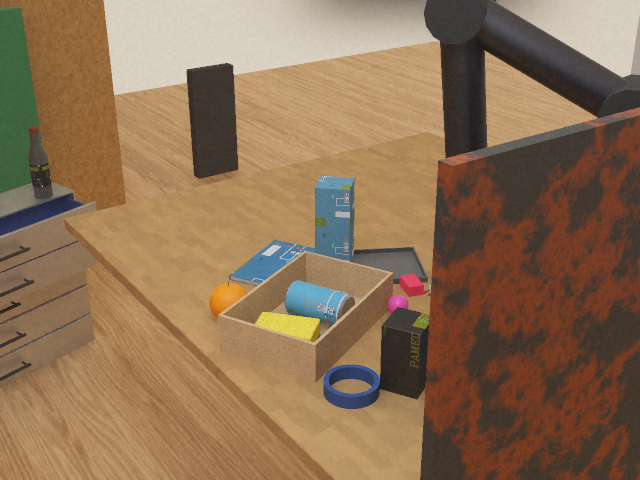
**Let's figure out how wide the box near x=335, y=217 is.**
~0.08 m

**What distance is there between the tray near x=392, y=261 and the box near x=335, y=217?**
~0.21 m

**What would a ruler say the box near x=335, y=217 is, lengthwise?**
~0.16 m

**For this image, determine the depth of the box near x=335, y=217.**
~1.71 m

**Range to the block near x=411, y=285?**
~1.71 m

